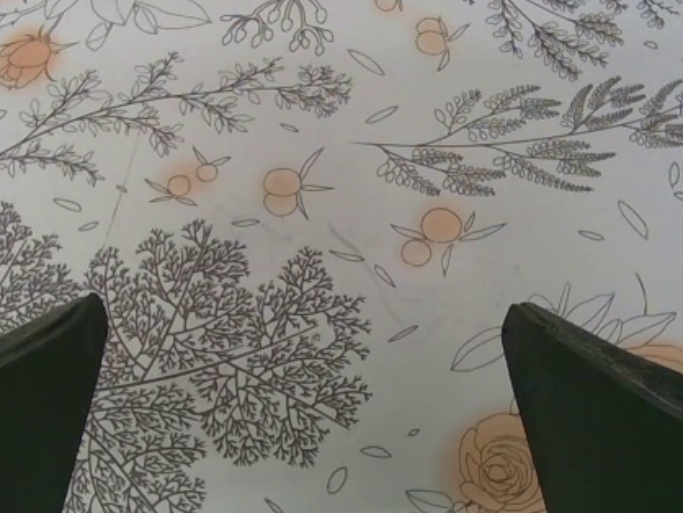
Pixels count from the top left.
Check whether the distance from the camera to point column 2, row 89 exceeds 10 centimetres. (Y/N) Y
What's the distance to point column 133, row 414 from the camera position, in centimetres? 17.0 centimetres
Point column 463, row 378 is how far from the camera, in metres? 0.176 metres
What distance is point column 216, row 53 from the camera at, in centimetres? 19.8 centimetres
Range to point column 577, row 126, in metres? 0.195 metres
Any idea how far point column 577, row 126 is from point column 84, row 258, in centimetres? 15.1 centimetres
